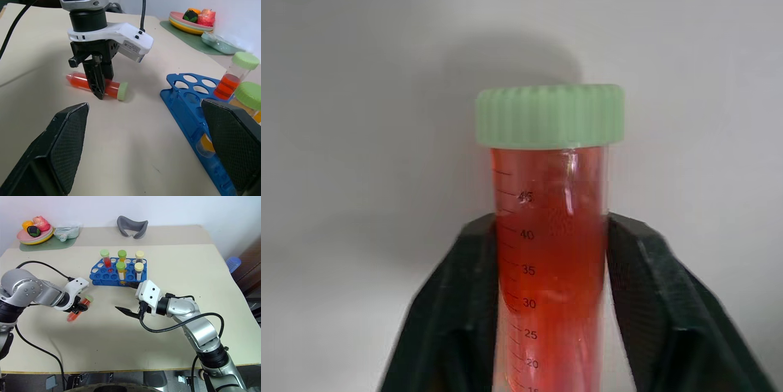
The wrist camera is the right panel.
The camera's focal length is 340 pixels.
Which of these two is further from the camera: point (543, 126), point (351, 226)?
point (351, 226)
Where along the depth axis is point (665, 268), counting from the camera?
approximately 7.0 cm
Estimate the distance between the camera and the red tube at pixel (550, 246).
approximately 8.5 cm
Camera distance of point (430, 34)?
approximately 9.0 cm
If I'm looking through this camera, how far away is point (415, 60)?
approximately 9.1 cm
